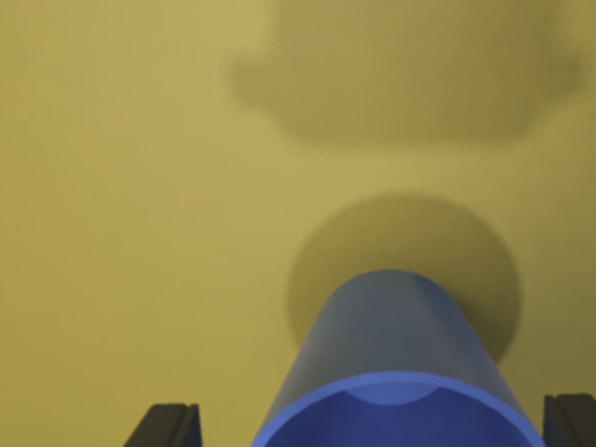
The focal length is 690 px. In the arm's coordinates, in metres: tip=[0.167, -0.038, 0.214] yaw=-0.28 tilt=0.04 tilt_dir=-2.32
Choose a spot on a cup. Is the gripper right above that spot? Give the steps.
Cup: pixel (389, 347)
Spot straight below the gripper: (373, 194)
Offset right in the image ≈ 0.005 m
Offset up in the image ≈ -0.019 m
Image right, in the arm's axes = (cos(yaw), sin(yaw)) = (cos(-0.28), sin(-0.28)) = (0.961, -0.276)
Image up, in the arm's axes = (-sin(yaw), cos(yaw)) = (0.276, 0.961)
Move = offset right × image right + offset up × image up = 0.005 × (0.961, -0.276) + (-0.019) × (0.276, 0.961) = (0.000, -0.020) m
New position = tip + move = (0.167, -0.038) + (0.000, -0.020) = (0.167, -0.058) m
Distance to move = √(0.000² + (-0.020)²) = 0.02000 m
Lined up (within 0.02 m)? 0.02000 ≥ 0.02, so no
